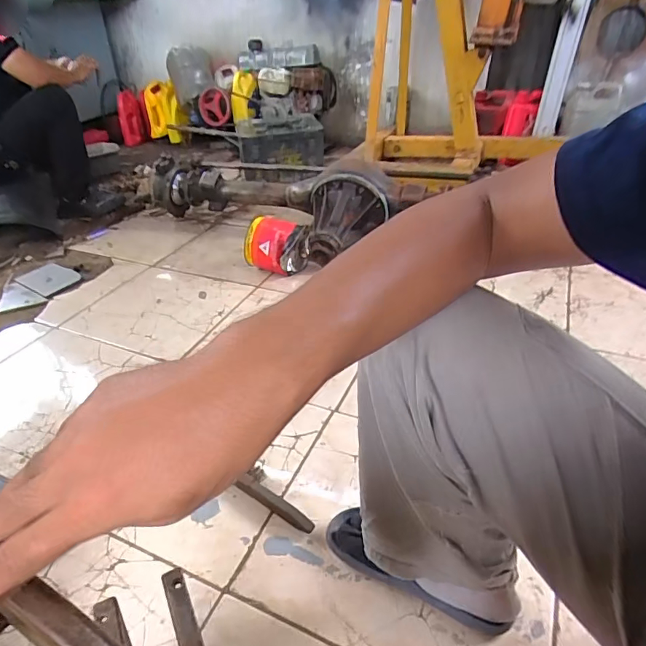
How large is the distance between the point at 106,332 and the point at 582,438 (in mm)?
1145

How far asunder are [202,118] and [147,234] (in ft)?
3.675

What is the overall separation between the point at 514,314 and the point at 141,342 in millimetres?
993

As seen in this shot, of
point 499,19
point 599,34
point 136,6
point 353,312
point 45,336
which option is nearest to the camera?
point 353,312

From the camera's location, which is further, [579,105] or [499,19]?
[579,105]

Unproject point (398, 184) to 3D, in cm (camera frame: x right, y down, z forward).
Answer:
(22.4, -42.0, 149.7)

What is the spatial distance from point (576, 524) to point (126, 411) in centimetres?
34.3

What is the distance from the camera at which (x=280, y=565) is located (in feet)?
2.113

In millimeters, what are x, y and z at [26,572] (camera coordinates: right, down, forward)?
(-123, 104, 172)

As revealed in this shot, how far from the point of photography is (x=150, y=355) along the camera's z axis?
1.098 m

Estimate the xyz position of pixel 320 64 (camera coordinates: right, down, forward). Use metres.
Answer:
(-0.025, -1.261, 2.402)

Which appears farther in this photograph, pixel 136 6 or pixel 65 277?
pixel 136 6

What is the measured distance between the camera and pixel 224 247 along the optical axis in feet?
5.342

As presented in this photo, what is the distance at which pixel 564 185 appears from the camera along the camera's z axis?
0.290m

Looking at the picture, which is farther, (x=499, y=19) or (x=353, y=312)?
(x=499, y=19)

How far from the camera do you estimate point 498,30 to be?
1582 mm

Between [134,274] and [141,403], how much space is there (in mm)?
1383

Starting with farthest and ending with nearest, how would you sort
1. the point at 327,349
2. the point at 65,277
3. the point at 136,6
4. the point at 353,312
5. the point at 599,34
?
the point at 136,6 → the point at 599,34 → the point at 65,277 → the point at 353,312 → the point at 327,349

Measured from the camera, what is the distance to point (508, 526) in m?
0.392

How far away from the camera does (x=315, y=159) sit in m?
2.213

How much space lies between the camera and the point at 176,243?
1680mm

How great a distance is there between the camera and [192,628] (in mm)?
440

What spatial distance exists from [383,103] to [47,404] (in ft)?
6.712
